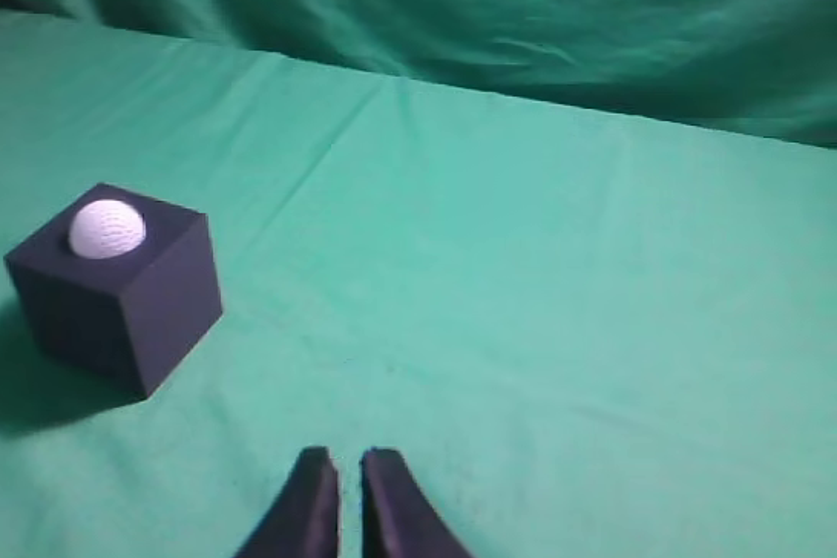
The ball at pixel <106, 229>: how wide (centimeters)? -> 4
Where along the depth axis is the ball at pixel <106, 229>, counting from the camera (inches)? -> 16
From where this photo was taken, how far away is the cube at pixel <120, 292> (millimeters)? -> 394
